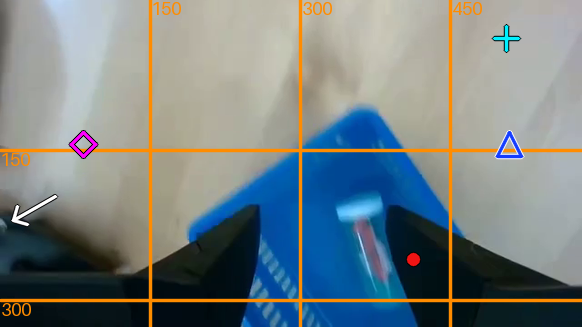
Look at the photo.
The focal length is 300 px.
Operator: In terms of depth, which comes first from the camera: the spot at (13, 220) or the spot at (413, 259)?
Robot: spot at (413, 259)
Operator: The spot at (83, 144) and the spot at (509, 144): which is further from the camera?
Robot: spot at (83, 144)
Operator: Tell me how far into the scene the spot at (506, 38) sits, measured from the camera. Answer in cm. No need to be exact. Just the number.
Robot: 18
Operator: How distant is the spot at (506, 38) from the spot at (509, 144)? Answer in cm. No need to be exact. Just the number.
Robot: 7
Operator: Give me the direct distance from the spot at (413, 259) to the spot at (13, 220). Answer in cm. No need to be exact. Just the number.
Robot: 29
